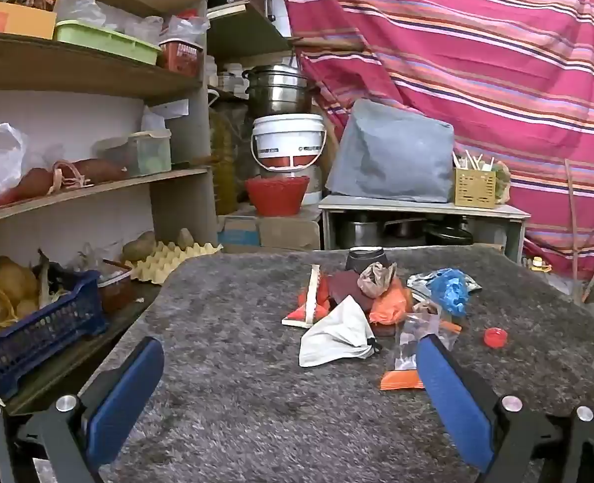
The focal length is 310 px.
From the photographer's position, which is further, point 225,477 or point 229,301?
point 229,301

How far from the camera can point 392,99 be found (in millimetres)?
1213

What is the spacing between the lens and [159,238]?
1.068 metres

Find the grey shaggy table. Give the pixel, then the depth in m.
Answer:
(238, 409), 0.254 m

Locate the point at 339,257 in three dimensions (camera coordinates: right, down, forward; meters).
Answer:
(0.089, 0.034, 0.634)

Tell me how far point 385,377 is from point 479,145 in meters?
1.311

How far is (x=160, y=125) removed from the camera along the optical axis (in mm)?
903

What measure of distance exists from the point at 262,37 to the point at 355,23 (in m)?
0.436

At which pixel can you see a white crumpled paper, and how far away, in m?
[335,335], 0.337 m

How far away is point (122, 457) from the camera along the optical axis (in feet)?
0.592

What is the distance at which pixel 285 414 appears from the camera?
249mm

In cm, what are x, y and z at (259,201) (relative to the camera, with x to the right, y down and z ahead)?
(-12.8, -13.8, 103.8)

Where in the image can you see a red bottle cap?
(495,337)

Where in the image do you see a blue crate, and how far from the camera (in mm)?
(40, 330), 380 mm

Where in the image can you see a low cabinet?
(422, 221)

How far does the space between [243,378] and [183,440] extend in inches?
3.94

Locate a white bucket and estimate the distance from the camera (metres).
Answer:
(288, 141), 1.164 metres

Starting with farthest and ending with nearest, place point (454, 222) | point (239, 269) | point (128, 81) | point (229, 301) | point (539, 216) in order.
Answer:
point (539, 216)
point (454, 222)
point (128, 81)
point (239, 269)
point (229, 301)

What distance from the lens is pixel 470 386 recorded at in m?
0.073

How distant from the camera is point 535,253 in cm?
122.8

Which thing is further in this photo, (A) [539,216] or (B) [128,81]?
(A) [539,216]

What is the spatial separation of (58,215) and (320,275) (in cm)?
71.4

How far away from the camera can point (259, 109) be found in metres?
1.186
